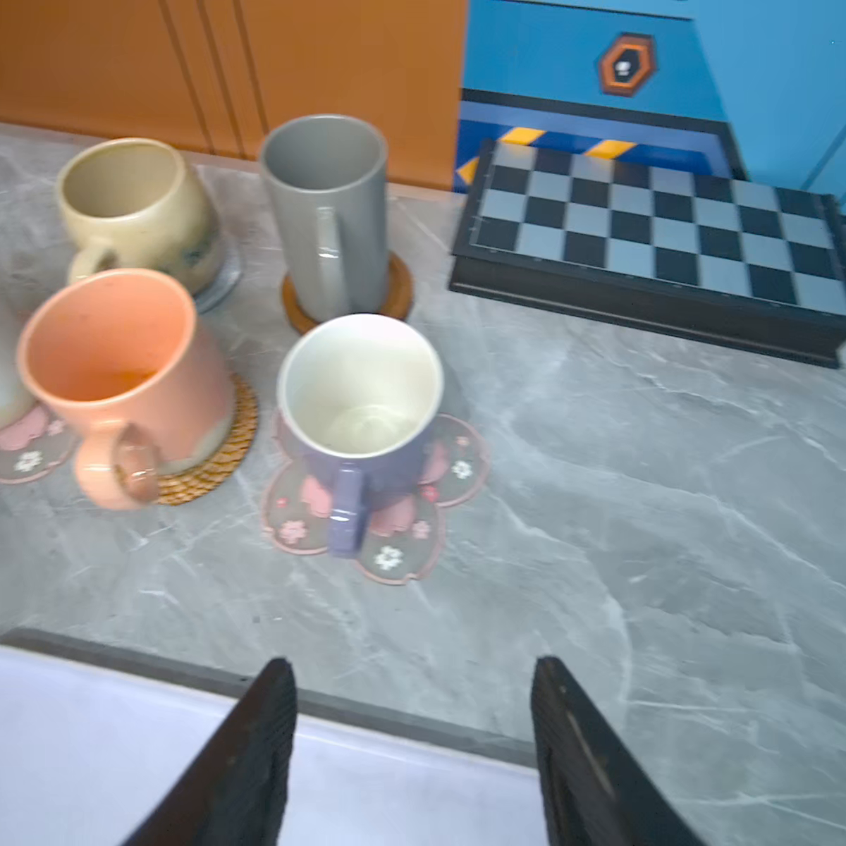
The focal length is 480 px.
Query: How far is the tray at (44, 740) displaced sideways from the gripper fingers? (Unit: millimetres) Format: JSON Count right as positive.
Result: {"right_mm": -192}
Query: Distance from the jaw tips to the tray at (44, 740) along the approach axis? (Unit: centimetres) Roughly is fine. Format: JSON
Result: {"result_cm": 8}
